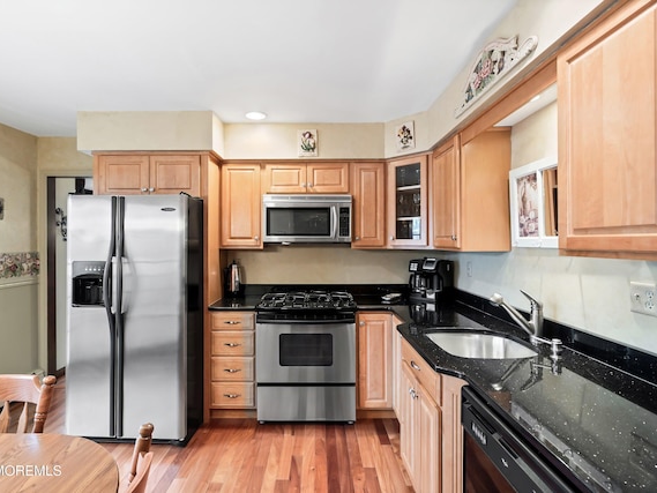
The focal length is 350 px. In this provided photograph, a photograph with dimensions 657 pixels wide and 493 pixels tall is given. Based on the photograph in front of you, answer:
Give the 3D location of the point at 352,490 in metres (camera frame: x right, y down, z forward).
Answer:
(0.14, 1.39, 2.02)

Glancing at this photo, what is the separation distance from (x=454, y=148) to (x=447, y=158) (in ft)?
0.44

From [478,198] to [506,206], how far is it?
0.17 metres

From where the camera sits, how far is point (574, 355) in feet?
5.19

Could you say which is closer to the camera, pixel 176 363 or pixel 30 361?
pixel 176 363

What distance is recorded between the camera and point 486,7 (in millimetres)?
1567

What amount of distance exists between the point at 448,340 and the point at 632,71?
1.49m

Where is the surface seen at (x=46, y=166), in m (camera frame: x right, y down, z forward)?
(-2.76, -0.78, 3.37)

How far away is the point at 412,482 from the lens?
6.16 ft

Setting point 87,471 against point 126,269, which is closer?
point 87,471

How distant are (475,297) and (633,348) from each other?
1302 mm

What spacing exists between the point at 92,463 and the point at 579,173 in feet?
5.60

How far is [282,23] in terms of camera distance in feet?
5.48

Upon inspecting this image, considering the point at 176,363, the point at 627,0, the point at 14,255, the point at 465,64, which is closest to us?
the point at 627,0

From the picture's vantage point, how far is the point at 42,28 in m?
1.68

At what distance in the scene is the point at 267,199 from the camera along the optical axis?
2.99m

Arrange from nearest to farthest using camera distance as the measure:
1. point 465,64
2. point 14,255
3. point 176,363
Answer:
point 465,64, point 176,363, point 14,255

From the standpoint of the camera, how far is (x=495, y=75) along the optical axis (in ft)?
5.41

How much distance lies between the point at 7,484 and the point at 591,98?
1.97 metres

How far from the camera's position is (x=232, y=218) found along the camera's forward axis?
306cm

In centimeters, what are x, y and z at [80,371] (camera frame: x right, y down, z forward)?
(-174, 87, 241)

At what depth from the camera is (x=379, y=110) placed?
279 cm

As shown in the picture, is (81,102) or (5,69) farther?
(81,102)
